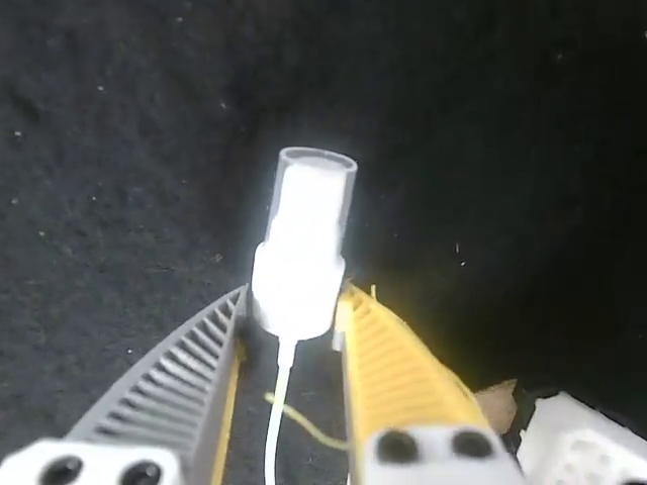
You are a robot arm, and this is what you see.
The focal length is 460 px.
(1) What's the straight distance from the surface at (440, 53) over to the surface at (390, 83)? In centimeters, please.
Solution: about 1.3 centimeters
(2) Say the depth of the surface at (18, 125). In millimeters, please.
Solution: about 116 millimeters
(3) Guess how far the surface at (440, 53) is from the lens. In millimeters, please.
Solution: about 108 millimeters
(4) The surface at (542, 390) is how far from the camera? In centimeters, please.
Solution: about 14.7 centimeters
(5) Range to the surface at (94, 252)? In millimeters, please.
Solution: about 130 millimeters
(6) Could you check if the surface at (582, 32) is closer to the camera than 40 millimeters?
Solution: no
